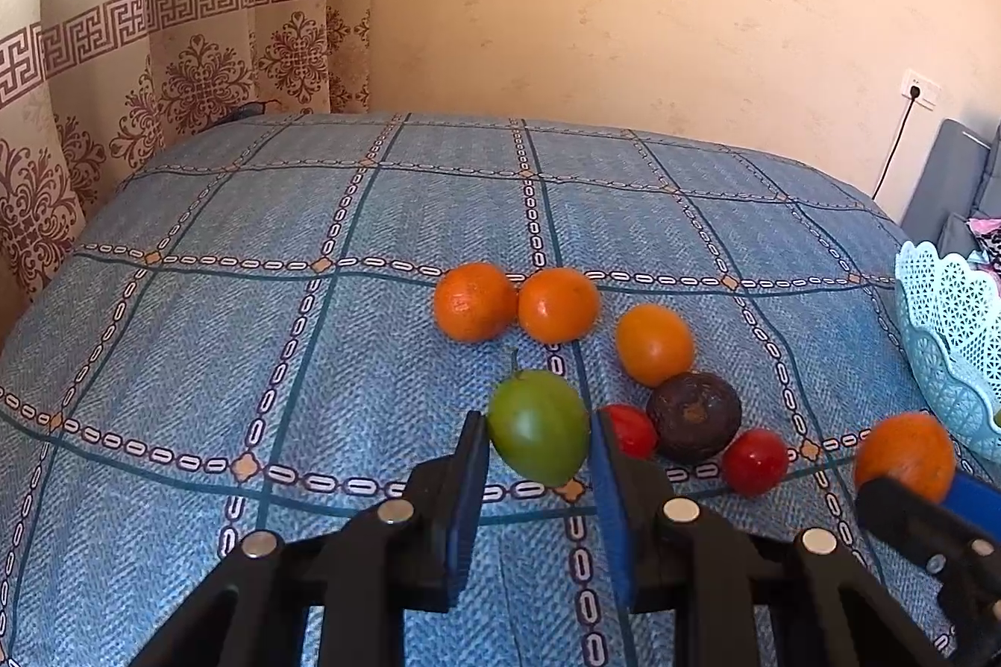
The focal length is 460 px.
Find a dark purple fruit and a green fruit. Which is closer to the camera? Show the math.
Dark purple fruit: pixel (694, 411), depth ≈ 17.6 cm
Green fruit: pixel (536, 414), depth ≈ 11.1 cm
Compare the depths: 11.1 < 17.6
Answer: green fruit
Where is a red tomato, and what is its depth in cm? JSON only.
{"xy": [756, 458], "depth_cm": 16.1}
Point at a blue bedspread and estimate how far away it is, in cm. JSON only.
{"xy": [234, 357], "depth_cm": 18.1}
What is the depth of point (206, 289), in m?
0.21
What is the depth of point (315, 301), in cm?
21.6
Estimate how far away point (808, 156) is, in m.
1.09
